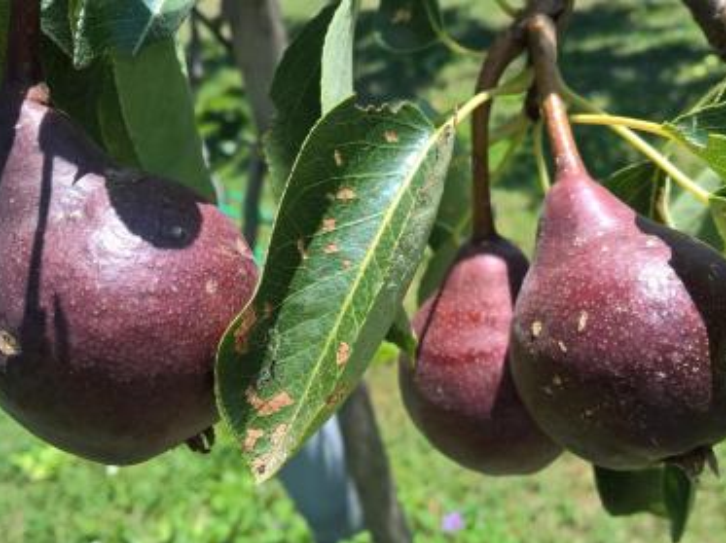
1. How long is the green leaf at [329, 275] at its longest point? No need to be exact. Reply in plain English.
From one end to the other, the green leaf at [329, 275] is roughly 86 mm.
2. For the log: distance between the green leaf at [329, 275] and the large purple pear at [96, 290]? No need to be exact. Reply in plain English.
Going straight from the green leaf at [329, 275] to the large purple pear at [96, 290] covers 52 mm.
